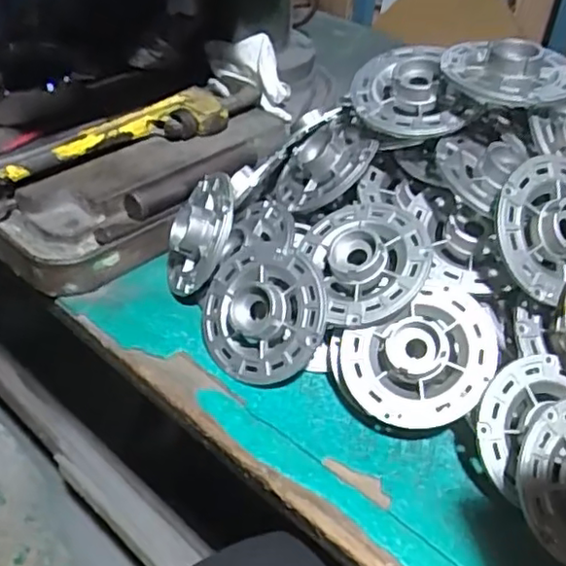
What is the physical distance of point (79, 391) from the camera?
4.892 feet

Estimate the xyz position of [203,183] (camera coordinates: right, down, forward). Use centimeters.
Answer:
(-7.1, -9.0, 60.0)

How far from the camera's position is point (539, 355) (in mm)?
452

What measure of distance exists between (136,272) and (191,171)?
0.356ft

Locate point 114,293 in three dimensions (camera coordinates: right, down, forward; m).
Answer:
(-0.151, 0.010, 0.592)

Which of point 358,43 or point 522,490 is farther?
point 358,43

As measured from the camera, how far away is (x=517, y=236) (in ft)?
1.48

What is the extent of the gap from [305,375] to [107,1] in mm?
581

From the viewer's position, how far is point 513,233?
0.45 metres

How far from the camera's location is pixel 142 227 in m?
0.60

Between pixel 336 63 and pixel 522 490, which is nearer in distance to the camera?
pixel 522 490

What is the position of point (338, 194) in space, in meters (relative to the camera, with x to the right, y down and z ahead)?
(0.047, -0.074, 0.548)

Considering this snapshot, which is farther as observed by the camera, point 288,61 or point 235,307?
point 288,61

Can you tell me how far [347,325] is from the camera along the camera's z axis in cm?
48.4

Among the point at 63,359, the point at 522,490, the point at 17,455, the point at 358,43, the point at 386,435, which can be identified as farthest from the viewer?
the point at 63,359

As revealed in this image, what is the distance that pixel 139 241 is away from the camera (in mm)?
603

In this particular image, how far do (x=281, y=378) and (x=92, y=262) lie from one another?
0.20m

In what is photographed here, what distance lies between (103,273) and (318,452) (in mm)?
268

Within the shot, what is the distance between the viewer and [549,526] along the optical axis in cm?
40.1

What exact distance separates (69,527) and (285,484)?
2.756ft

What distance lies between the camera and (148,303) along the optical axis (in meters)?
0.59

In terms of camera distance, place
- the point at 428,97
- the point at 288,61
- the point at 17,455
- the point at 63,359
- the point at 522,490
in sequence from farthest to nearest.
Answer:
1. the point at 63,359
2. the point at 17,455
3. the point at 288,61
4. the point at 428,97
5. the point at 522,490

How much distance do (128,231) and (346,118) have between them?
0.734ft
